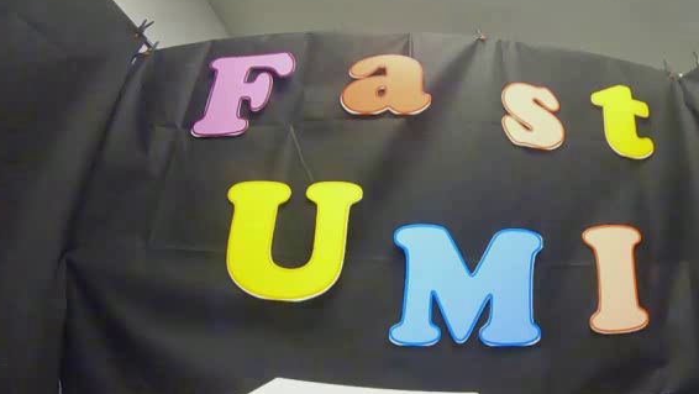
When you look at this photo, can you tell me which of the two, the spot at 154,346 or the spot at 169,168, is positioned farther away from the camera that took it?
the spot at 169,168
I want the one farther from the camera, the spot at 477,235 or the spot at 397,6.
the spot at 397,6
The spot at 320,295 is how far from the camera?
853 millimetres
